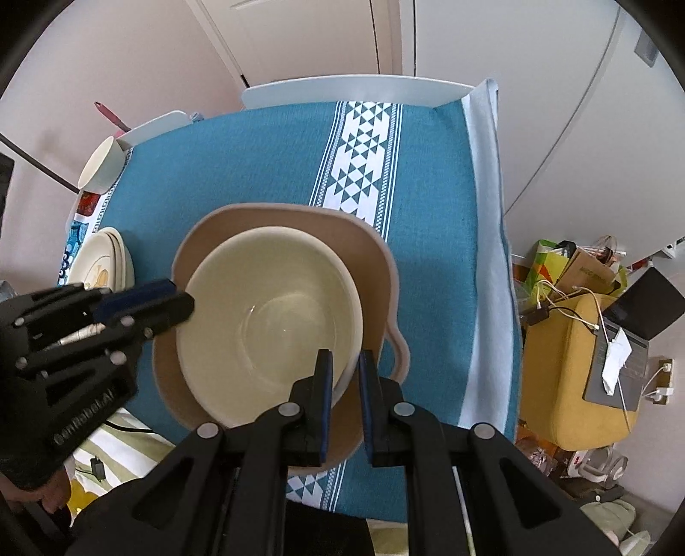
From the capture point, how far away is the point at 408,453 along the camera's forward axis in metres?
0.06

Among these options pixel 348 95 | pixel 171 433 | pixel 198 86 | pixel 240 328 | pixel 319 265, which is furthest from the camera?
pixel 198 86

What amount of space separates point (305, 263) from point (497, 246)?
117mm

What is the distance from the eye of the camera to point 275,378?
15.4 cm

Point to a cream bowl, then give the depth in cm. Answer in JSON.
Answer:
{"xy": [274, 317], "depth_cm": 16.1}

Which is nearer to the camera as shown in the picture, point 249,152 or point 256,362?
point 256,362

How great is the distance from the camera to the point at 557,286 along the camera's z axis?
612mm

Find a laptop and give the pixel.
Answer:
[642,325]

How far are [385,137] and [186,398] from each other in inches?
10.50

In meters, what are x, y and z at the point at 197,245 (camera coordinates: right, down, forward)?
(-0.100, -0.030, 0.160)

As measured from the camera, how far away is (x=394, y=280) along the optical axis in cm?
12.5

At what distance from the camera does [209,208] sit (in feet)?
0.78

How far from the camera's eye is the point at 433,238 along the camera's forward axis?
190 millimetres

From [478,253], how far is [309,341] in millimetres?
136

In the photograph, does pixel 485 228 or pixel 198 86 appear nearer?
pixel 485 228

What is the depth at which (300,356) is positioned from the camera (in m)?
0.16

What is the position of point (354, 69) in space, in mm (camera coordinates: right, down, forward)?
(57, -1052, 934)

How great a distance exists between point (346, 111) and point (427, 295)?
20.7 centimetres

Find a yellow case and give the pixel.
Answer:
(574, 368)

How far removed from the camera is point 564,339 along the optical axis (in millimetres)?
458
